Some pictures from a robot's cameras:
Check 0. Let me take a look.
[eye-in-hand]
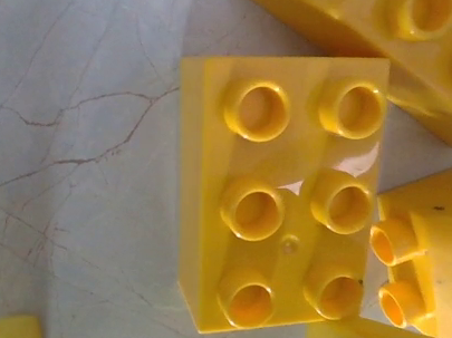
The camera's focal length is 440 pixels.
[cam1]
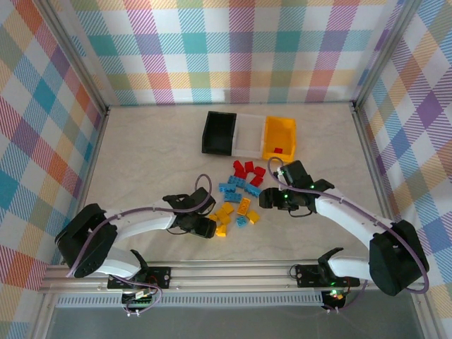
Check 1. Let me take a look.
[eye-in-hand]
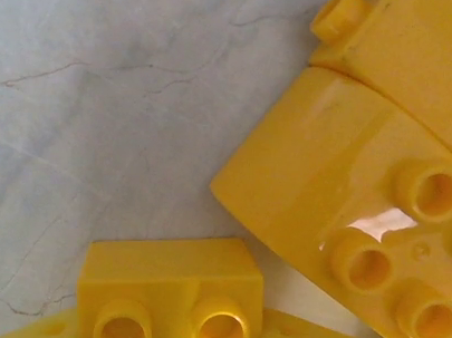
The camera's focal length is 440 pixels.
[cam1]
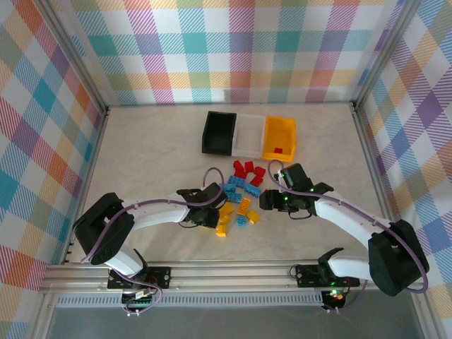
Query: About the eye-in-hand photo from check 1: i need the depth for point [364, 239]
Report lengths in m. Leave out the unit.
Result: 0.075
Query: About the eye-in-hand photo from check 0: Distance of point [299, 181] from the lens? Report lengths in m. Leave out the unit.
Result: 0.073
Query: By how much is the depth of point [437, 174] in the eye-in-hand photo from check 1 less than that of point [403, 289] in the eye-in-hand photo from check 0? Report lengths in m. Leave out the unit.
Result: 0.026
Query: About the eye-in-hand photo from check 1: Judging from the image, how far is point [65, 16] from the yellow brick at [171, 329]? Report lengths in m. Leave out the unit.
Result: 0.060
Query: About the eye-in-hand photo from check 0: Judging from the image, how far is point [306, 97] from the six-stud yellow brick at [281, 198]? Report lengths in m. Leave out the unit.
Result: 0.016
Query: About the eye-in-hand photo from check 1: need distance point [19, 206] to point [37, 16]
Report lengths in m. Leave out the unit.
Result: 0.038
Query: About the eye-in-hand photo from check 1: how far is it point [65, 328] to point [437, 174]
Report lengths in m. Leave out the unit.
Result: 0.069
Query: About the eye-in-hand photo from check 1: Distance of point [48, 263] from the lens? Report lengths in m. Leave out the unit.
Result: 0.087
